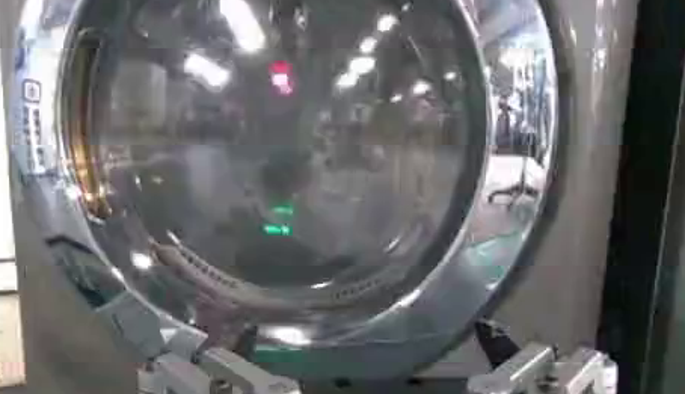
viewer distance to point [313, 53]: 57 cm.
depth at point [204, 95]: 58 cm.
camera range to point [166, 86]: 59 cm.
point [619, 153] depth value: 55 cm.
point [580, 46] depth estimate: 53 cm.
